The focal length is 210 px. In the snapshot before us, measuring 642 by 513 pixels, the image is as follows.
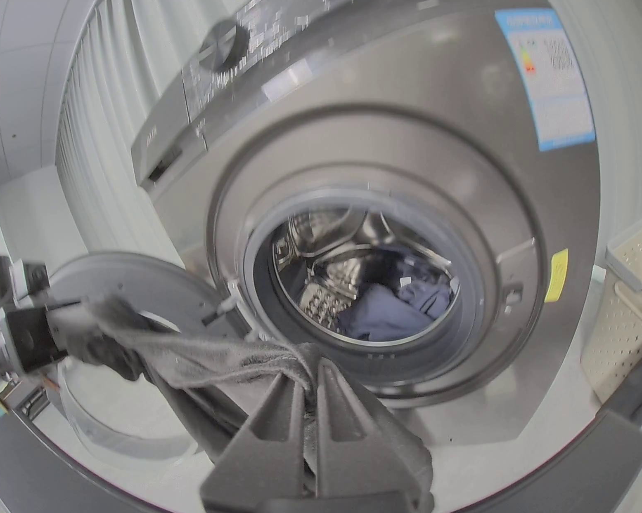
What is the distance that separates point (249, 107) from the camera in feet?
0.571

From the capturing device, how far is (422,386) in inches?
11.64

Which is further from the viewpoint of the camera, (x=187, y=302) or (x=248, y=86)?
(x=187, y=302)

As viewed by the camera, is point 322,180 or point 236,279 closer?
point 322,180

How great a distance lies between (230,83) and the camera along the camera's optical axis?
16.1 cm

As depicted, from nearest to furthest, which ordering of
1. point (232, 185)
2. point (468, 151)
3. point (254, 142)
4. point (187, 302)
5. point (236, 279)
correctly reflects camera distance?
1. point (468, 151)
2. point (254, 142)
3. point (232, 185)
4. point (187, 302)
5. point (236, 279)

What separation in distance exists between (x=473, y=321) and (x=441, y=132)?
19.7 cm

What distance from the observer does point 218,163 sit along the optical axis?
222 millimetres

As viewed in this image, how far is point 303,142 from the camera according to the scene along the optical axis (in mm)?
188

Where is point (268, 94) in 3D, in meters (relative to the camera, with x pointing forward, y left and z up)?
(0.162, 0.046, 0.149)

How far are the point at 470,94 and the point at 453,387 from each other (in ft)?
1.201

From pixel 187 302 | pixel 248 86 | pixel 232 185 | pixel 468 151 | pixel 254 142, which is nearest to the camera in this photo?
pixel 468 151

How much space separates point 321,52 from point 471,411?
523mm

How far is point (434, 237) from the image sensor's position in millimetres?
185

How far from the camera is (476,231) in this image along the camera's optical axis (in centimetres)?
17.3

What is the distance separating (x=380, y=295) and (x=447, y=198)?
1.231ft

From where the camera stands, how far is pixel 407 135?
0.504 ft

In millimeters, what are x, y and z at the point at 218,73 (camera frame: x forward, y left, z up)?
(157, 100, 184)

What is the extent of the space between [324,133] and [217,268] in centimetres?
27.4

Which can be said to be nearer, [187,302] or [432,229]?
[432,229]

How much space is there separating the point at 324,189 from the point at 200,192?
17.7 cm

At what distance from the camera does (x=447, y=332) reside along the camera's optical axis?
284 millimetres

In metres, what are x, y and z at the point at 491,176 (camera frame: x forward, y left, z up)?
(0.142, -0.140, 0.063)
